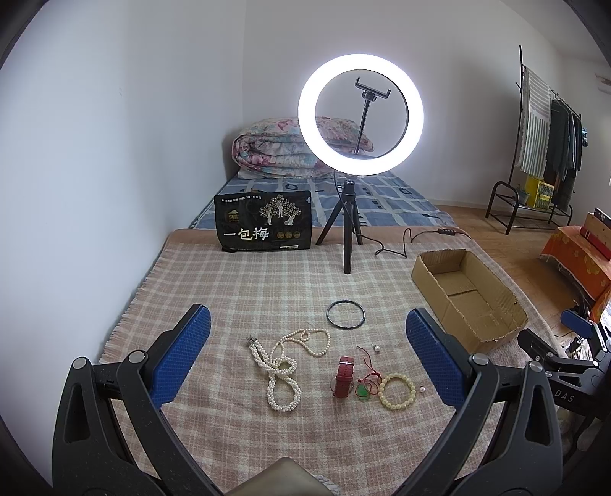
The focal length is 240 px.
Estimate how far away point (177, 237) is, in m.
0.606
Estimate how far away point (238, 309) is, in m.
0.413
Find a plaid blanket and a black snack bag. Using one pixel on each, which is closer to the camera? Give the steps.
Plaid blanket: at (232, 403), depth: about 25.6 cm
Black snack bag: at (255, 221), depth: about 55.9 cm
Comparison: 25.6 < 55.9
Answer: plaid blanket
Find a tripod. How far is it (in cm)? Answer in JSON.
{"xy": [346, 202], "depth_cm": 52.0}
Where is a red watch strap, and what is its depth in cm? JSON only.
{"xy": [346, 362], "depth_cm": 27.3}
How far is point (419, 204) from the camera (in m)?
0.986
